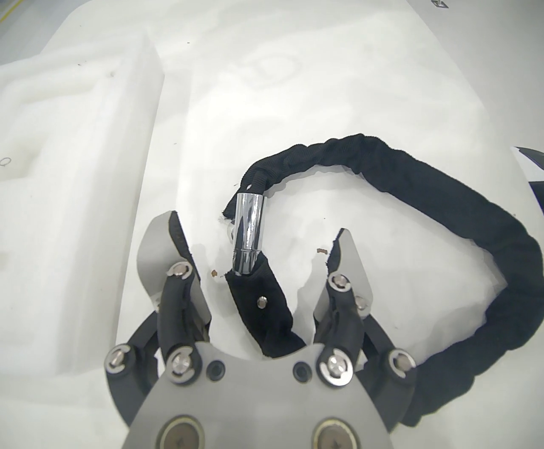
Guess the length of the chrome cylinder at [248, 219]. My estimate is 4.9 cm.
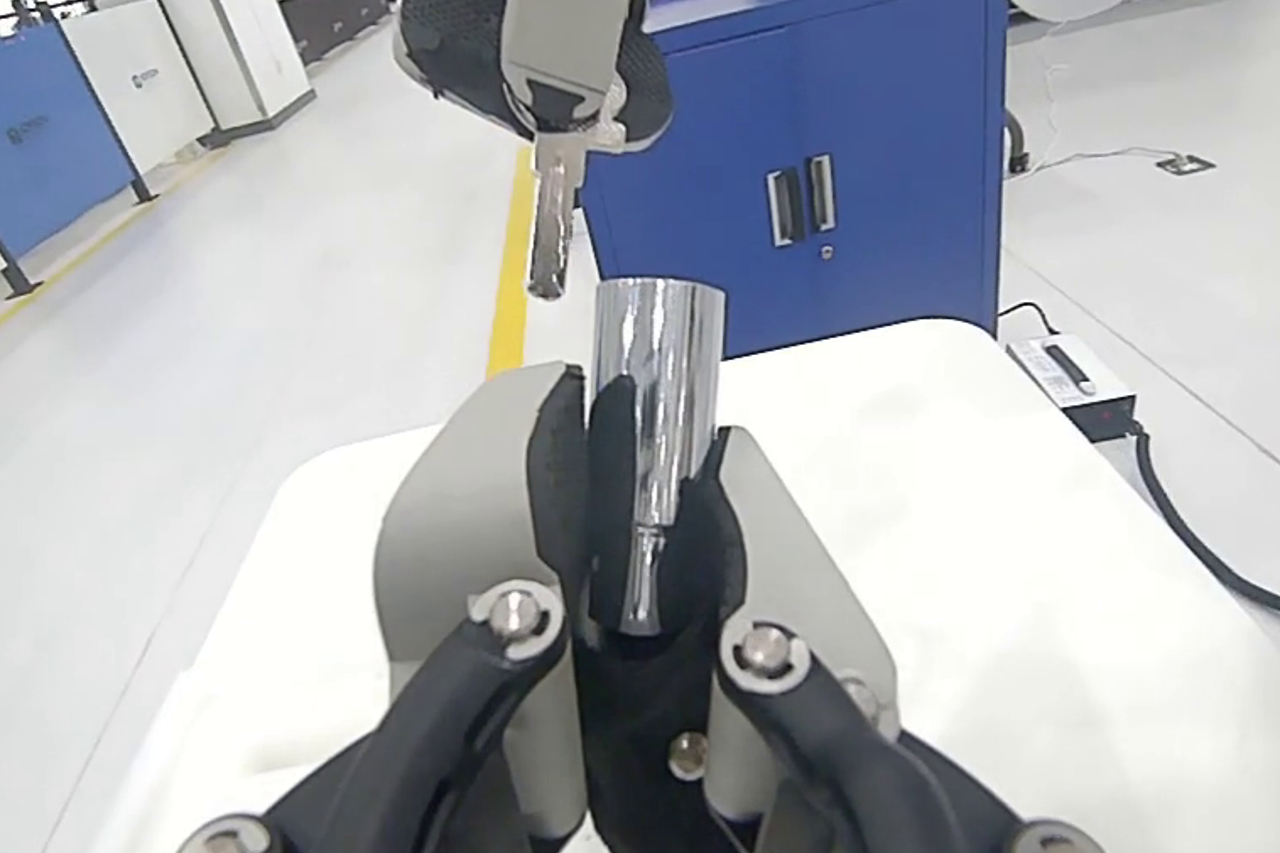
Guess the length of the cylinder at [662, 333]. My estimate is 5.0 cm.
